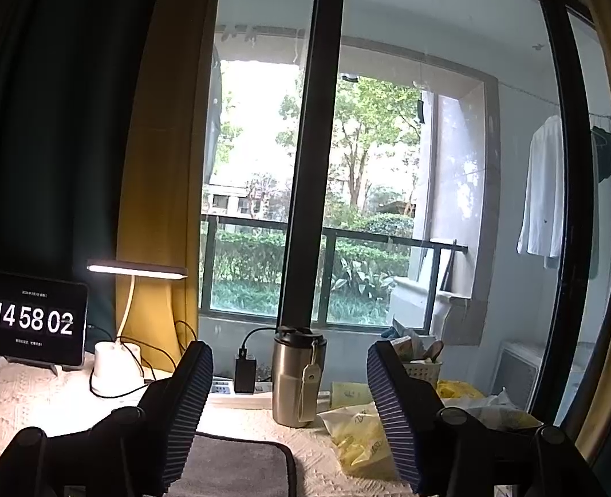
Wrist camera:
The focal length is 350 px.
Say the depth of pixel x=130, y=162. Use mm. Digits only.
593

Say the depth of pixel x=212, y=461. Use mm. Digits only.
405

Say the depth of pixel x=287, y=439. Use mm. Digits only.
507

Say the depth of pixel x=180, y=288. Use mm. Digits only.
632

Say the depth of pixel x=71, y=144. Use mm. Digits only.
595

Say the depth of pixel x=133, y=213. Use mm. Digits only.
606

